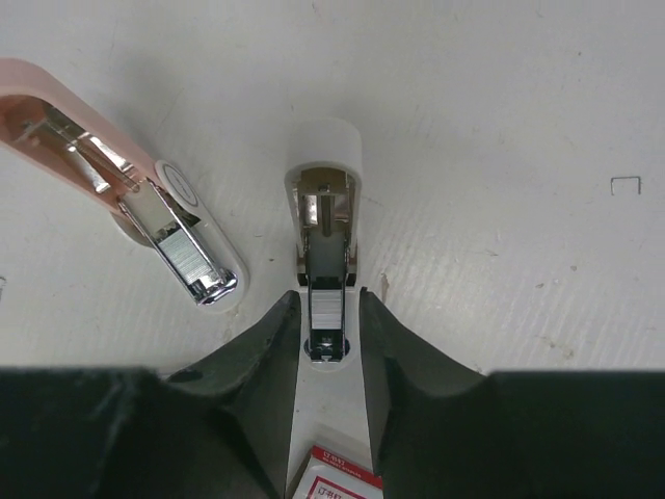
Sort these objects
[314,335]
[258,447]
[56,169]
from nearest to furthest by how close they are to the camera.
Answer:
[258,447] < [56,169] < [314,335]

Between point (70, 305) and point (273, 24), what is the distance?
0.502 feet

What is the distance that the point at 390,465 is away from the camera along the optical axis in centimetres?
7.6

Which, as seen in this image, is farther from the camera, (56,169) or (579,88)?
(579,88)

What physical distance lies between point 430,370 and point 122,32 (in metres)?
0.19

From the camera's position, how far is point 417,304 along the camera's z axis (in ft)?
0.59

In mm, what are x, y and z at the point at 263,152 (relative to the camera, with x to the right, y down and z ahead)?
(-31, -43, 176)

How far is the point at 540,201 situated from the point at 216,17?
162 mm

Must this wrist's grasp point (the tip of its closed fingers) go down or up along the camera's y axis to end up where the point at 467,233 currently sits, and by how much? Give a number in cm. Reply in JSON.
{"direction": "up", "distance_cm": 2.6}

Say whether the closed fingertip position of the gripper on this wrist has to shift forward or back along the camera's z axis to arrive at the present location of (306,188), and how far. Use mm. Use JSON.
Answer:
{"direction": "back", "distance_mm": 35}

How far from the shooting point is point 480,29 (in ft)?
0.56

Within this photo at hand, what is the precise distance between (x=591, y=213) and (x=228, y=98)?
0.550 ft

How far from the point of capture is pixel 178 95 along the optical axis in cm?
17.4

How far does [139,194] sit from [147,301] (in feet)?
0.17

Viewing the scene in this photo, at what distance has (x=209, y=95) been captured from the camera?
17.4cm

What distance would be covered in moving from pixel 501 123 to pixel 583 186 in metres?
0.05

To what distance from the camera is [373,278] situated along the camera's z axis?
0.18 m

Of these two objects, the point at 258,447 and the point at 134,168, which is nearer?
the point at 258,447

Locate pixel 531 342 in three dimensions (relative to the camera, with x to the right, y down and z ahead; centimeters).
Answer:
(9.0, 4.1, 18.2)

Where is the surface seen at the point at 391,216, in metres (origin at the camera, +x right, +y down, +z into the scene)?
(0.025, -0.016, 0.178)

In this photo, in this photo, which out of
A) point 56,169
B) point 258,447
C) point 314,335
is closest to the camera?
point 258,447

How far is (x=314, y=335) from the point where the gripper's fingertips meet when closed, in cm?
2.3

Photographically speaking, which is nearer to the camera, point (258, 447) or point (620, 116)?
point (258, 447)

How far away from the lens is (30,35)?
17.1cm

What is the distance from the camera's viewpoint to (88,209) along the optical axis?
0.18 metres

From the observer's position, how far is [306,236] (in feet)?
0.50

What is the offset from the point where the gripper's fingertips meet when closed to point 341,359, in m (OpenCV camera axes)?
(0.004, 0.026, 0.015)
